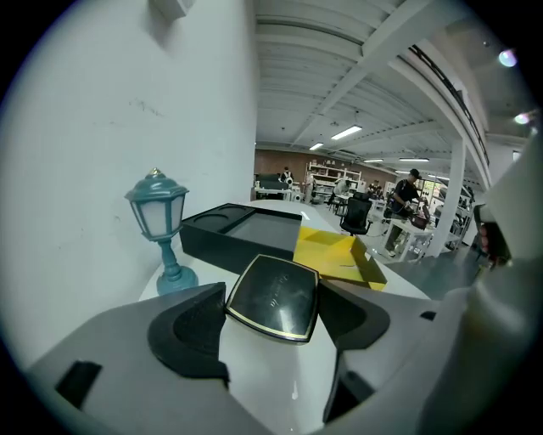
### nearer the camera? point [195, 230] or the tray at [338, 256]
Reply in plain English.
Closer: point [195, 230]

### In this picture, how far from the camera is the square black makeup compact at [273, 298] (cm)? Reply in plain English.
That's 8.7 centimetres.

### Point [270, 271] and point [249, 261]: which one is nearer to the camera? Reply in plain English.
Point [270, 271] is nearer.

